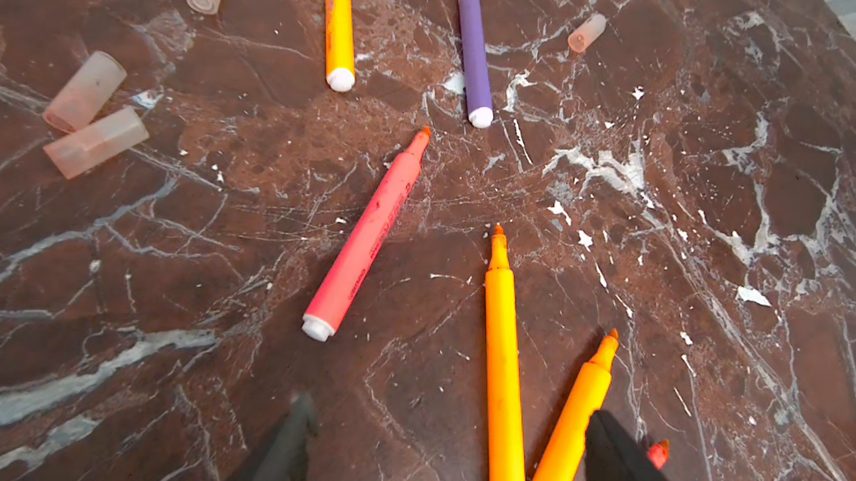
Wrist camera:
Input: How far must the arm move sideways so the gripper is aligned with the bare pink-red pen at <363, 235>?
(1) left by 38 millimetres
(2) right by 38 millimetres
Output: (1)
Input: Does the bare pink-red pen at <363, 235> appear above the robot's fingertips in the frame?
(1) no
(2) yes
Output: (2)
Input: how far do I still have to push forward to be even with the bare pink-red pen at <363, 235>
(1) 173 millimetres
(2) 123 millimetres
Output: (2)
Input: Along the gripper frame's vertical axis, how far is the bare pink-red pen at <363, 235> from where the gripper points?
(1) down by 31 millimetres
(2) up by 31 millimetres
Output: (1)
